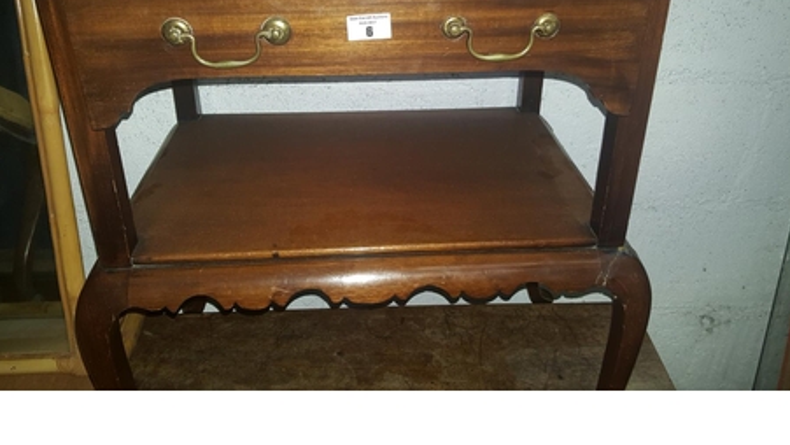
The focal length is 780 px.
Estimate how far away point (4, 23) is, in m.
0.843
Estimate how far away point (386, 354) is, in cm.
89.1
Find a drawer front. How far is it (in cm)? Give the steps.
Location: (354, 30)
Endpoints: (70, 35), (643, 25)
Apparent span = sqrt((643 - 70)^2 + (35 - 25)^2) = 573 px
Actual span ≈ 46.0 cm
Depth = focal length * actual span / apparent span = 780 * 46.0 / 573 = 62.6 cm
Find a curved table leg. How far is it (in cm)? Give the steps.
Location: (624, 317)
Endpoints: (617, 389), (631, 253)
Apparent span = sqrt((631 - 617)^2 + (389 - 253)^2) = 137 px
Actual span ≈ 12.9 cm
Depth = focal length * actual span / apparent span = 780 * 12.9 / 137 = 73.4 cm
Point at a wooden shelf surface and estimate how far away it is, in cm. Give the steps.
Location: (358, 186)
Endpoints: (134, 197), (585, 183)
Apparent span = sqrt((585 - 134)^2 + (197 - 183)^2) = 451 px
Actual span ≈ 45.9 cm
Depth = focal length * actual span / apparent span = 780 * 45.9 / 451 = 79.4 cm
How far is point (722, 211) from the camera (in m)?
1.070
